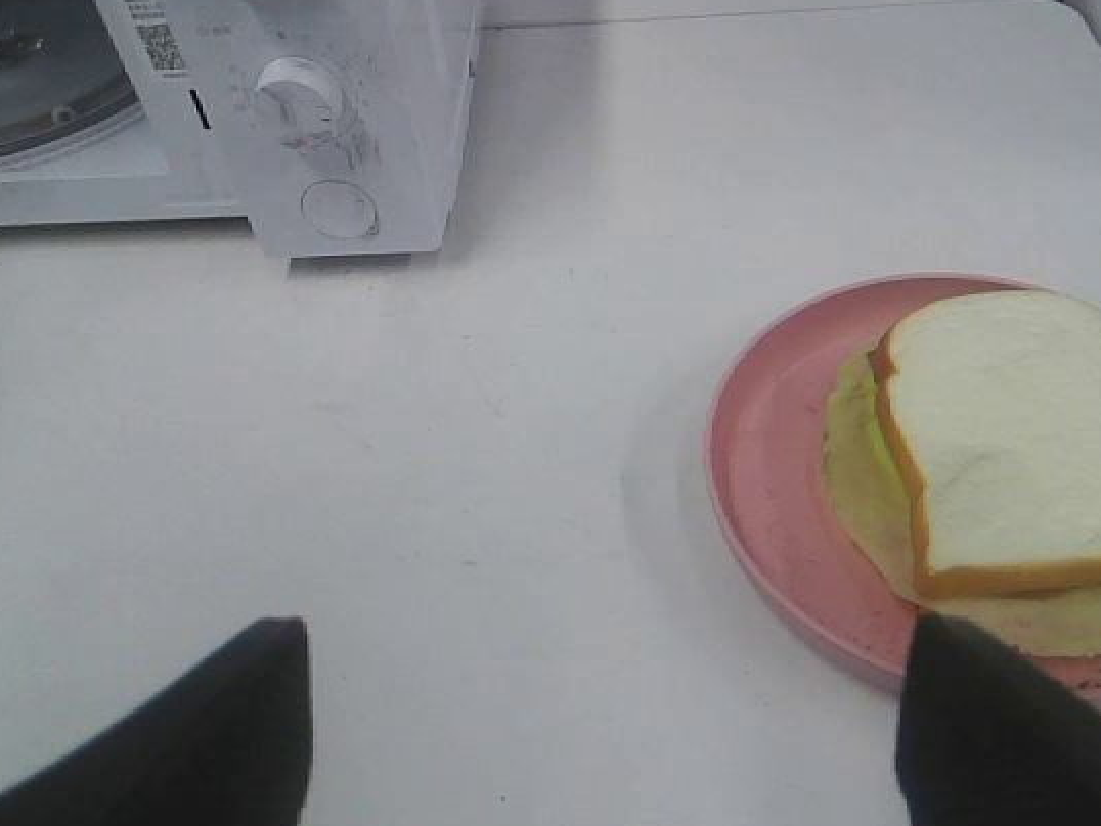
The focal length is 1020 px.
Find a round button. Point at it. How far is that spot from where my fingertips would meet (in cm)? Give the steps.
Where the fingertips would meet: pixel (609, 690), depth ≈ 12.0 cm
Round button: pixel (336, 207), depth ≈ 49.7 cm
Forward = object depth − fingertip depth = 49.7 − 12.0 = 37.7 cm
Right of the fingertips ≈ -13.2 cm
Down from the fingertips ≈ -13.7 cm
Distance = √(forward² + right² + down²) = √(37.7² + (-13.2)² + (-13.7)²) = 42.2 cm
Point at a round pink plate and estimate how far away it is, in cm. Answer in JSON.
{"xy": [782, 530], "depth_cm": 41.4}
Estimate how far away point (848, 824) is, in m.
0.35
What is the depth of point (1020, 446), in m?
0.38
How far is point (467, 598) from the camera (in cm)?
41.0
